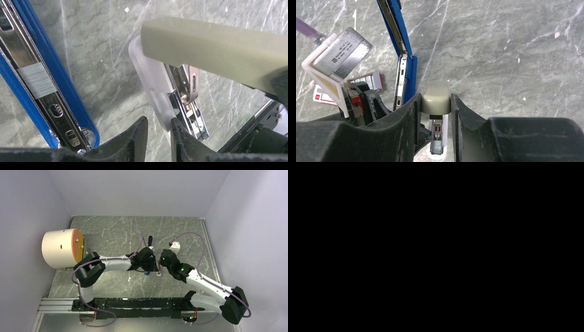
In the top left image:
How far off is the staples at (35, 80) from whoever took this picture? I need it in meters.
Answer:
0.102 meters
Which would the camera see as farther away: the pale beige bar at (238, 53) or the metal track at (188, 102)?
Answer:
the metal track
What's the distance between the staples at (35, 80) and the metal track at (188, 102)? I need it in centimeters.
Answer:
10.2 centimeters
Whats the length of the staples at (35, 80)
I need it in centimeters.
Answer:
1.9 centimeters
